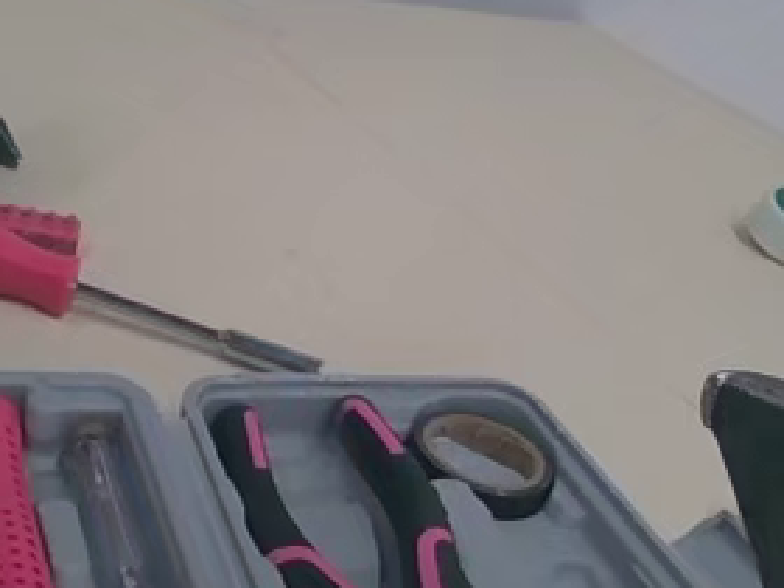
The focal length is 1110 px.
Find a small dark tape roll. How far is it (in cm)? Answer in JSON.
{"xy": [497, 460], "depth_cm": 33.4}
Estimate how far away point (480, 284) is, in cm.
46.8
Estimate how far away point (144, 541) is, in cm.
25.8
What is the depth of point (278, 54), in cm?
69.9
